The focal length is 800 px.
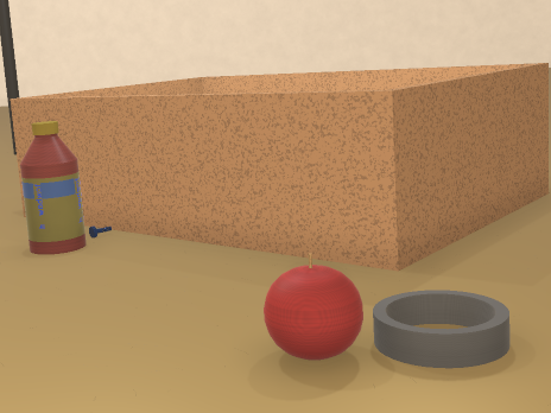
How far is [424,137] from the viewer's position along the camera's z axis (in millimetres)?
792

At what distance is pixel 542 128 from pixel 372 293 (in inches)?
17.94

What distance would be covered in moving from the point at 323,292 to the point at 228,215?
0.359 meters

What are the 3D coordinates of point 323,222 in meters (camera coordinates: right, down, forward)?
(0.048, 0.016, 0.811)

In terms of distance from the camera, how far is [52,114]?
1.044 m

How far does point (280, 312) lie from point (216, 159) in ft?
1.197

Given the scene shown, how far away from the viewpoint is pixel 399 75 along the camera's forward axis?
1161 millimetres

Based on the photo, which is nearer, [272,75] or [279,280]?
[279,280]

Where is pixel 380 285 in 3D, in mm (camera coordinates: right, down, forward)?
(94, 71, 729)

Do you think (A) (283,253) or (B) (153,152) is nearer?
(A) (283,253)

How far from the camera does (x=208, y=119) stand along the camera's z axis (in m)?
0.878

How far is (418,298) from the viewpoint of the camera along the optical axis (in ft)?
2.044

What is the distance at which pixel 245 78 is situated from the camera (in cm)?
133.2

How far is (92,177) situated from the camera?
101.9 centimetres

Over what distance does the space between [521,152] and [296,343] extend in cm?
55.5

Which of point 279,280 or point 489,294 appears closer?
point 279,280

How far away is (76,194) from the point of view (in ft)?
2.999

